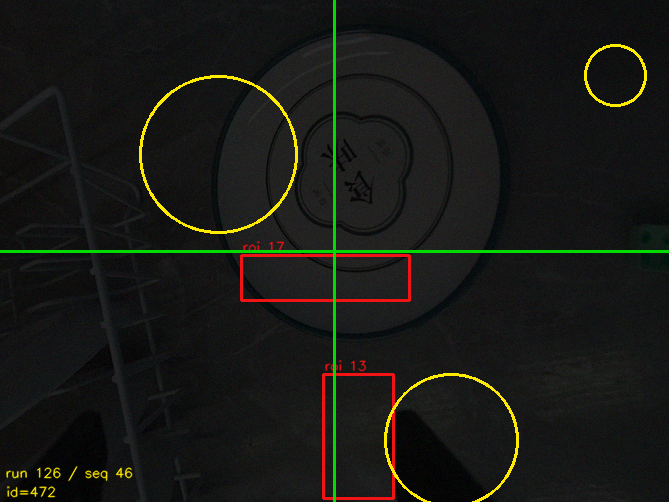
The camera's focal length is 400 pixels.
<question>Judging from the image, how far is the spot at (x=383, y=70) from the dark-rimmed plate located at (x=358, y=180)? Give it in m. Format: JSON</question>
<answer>{"result_m": 0.065}</answer>
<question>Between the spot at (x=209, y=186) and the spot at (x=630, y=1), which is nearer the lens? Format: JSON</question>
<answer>{"result": "spot at (x=630, y=1)"}</answer>
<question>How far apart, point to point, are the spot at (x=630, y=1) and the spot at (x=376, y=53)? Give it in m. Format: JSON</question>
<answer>{"result_m": 0.126}</answer>
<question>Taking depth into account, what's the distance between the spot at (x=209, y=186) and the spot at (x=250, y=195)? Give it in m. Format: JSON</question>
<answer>{"result_m": 0.045}</answer>
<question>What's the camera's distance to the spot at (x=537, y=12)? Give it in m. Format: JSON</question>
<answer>{"result_m": 0.240}</answer>
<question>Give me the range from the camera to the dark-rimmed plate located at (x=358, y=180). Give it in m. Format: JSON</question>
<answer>{"result_m": 0.262}</answer>
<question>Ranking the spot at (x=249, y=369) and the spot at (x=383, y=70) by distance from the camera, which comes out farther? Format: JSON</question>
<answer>{"result": "spot at (x=249, y=369)"}</answer>
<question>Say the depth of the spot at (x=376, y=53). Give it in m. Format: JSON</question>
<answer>{"result_m": 0.249}</answer>
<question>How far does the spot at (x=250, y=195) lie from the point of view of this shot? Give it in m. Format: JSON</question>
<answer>{"result_m": 0.273}</answer>
